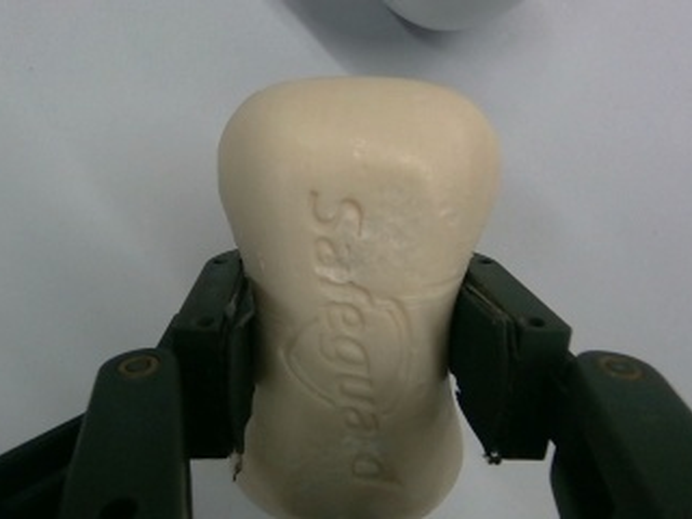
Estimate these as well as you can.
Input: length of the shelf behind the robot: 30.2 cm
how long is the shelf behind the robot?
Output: the shelf behind the robot is 30.2 cm long.
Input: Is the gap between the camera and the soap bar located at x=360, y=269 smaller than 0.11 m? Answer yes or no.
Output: Yes.
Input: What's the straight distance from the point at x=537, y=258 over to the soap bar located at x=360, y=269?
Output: 0.142 m.
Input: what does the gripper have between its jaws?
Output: it's holding a cream bar of soap with safeguard stamped on it.
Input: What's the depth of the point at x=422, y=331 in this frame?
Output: 0.084 m.
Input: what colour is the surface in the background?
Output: it's a pale greyish white.
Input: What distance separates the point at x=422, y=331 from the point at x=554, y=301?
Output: 0.134 m.
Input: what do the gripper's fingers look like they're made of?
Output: dark plastic or metal
